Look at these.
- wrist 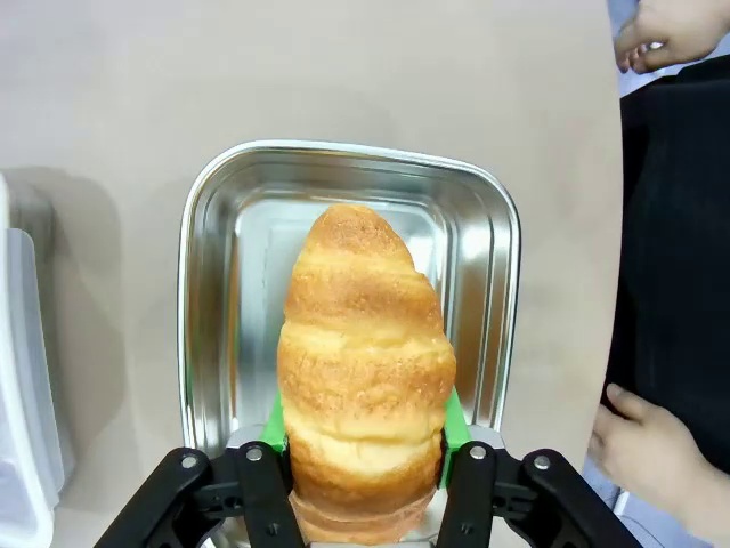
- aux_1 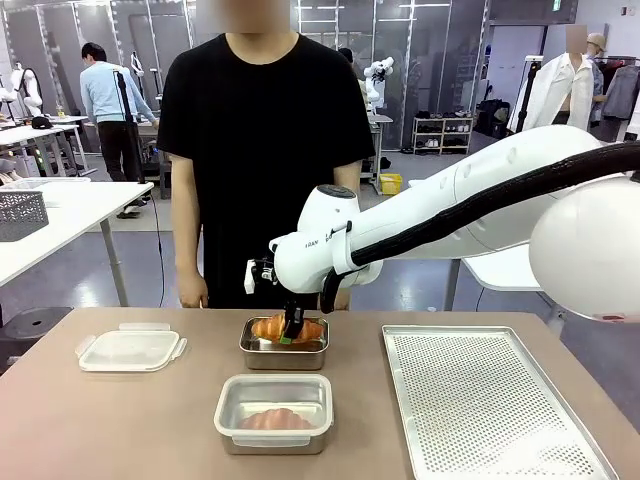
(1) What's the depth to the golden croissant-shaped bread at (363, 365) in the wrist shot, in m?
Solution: It's 0.099 metres away.
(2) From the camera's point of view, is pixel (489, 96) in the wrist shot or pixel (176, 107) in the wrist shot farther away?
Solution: Pixel (489, 96) in the wrist shot is deeper.
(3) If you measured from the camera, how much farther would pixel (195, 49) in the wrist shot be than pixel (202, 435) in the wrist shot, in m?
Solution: Around 0.025 metres, I think.
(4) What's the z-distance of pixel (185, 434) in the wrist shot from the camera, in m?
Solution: 0.137 metres.
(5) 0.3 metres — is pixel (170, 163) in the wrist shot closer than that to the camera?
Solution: Yes.
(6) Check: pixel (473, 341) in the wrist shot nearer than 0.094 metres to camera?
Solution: No.
